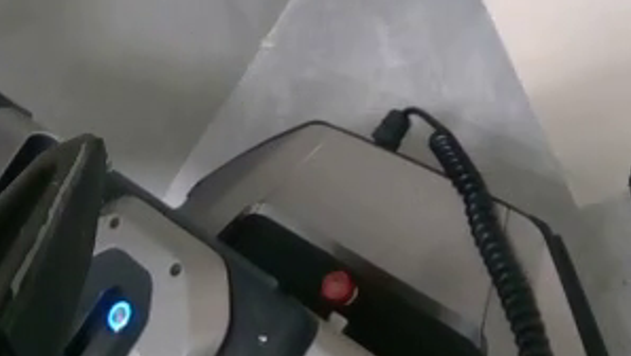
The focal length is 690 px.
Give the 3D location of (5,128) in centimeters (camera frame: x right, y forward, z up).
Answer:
(-22.0, 49.2, 3.6)

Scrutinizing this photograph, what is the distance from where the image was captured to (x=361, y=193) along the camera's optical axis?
652 millimetres

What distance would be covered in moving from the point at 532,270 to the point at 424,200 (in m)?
0.12

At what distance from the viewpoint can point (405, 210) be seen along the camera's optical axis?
2.082 feet

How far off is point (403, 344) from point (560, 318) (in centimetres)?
12.9

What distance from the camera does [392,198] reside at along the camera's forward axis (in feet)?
2.11

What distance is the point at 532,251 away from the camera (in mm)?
581

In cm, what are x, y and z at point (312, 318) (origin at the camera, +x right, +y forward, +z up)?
(-0.1, 34.4, -7.0)

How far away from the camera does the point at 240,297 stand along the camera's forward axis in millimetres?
377

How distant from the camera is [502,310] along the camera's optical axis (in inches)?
22.37

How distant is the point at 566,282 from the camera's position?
57.1 cm

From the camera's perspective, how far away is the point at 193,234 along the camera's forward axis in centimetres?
41.0

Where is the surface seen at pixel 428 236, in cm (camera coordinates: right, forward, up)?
(10.1, 61.8, -5.2)

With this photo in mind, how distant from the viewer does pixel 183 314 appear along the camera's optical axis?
0.37m
